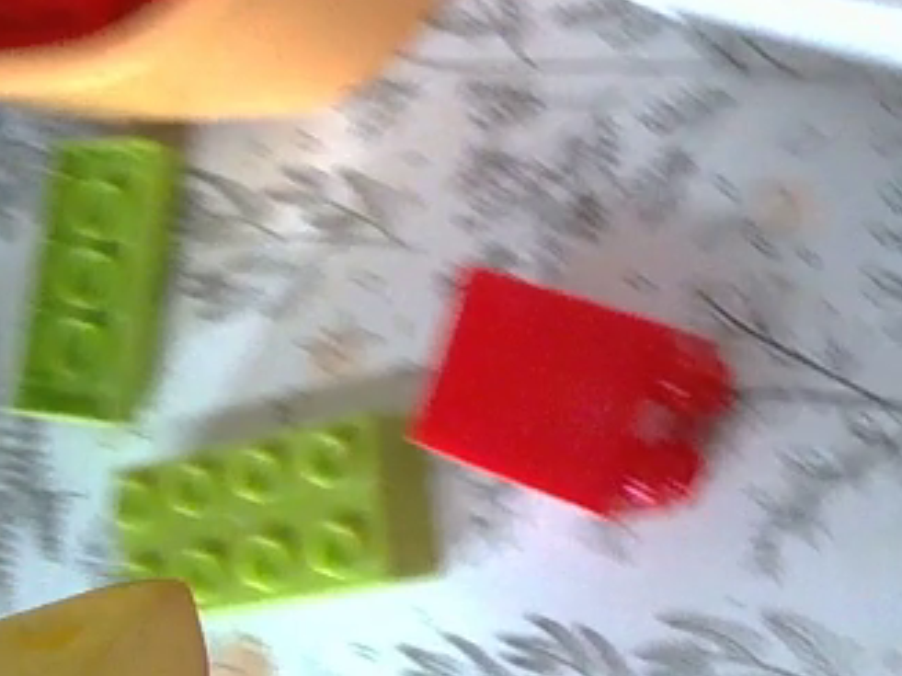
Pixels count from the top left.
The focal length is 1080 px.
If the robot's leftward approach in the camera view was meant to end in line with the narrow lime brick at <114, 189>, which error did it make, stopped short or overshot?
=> stopped short
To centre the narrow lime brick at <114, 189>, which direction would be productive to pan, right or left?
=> left
